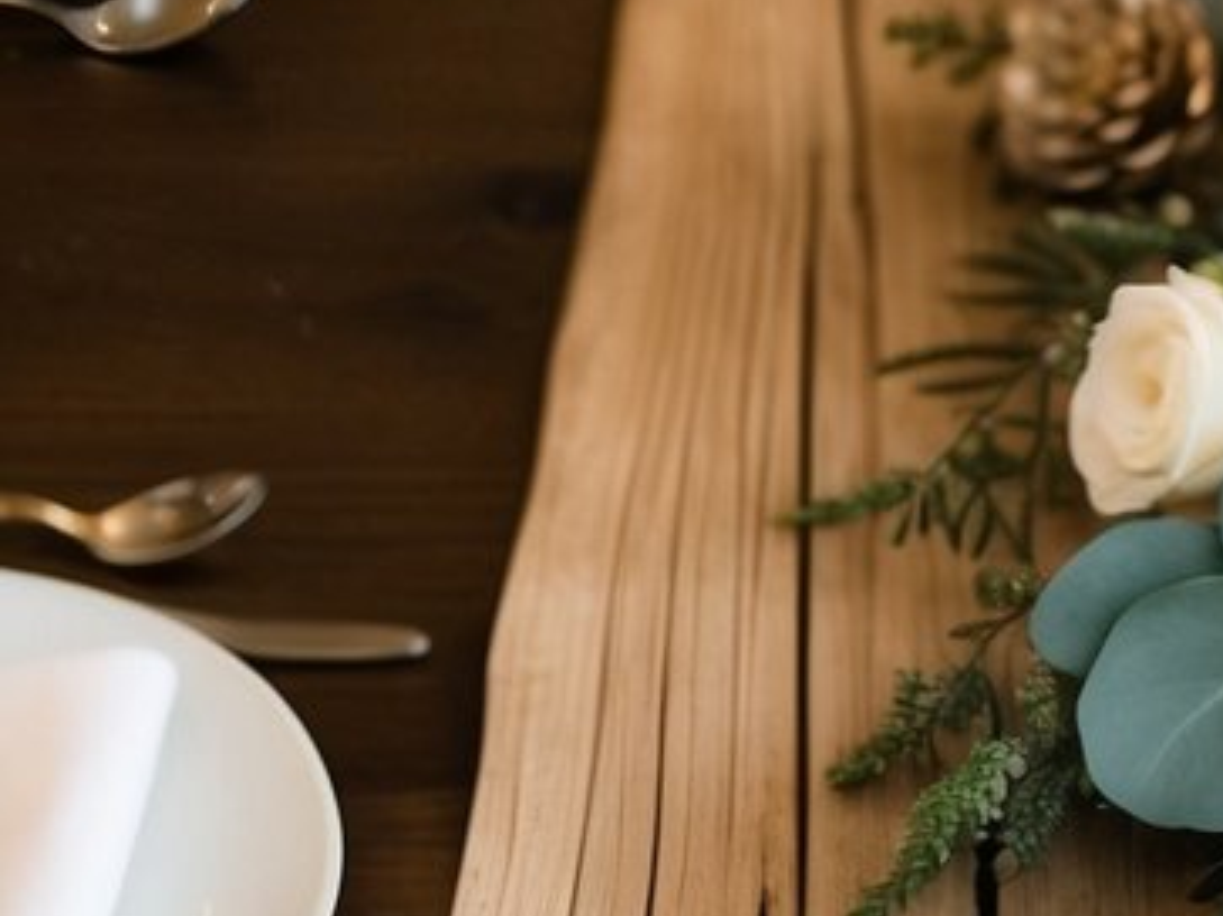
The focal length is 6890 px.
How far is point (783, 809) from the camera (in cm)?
168.2
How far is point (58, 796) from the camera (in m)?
1.589
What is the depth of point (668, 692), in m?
1.714
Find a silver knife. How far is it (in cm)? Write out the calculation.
Location: (301, 638)
Endpoints: (149, 611), (422, 651)
Size in the image = sqrt((422 - 149)^2 + (651 - 611)^2) = 276 px
Physical size ≈ 6.9 cm
Depth = focal length * physical size / size in the image = 6890 * 6.9 / 276 = 172.2 cm
